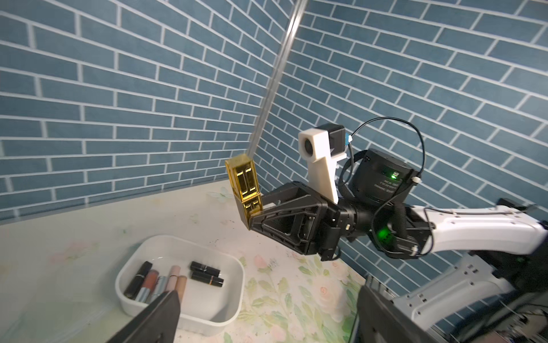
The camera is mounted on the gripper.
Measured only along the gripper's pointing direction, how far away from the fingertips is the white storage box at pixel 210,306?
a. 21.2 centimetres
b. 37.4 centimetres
a
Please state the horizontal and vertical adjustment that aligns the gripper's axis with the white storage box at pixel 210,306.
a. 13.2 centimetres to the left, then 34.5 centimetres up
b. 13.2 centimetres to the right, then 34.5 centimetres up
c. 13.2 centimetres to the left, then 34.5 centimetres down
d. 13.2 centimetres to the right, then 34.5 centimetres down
c
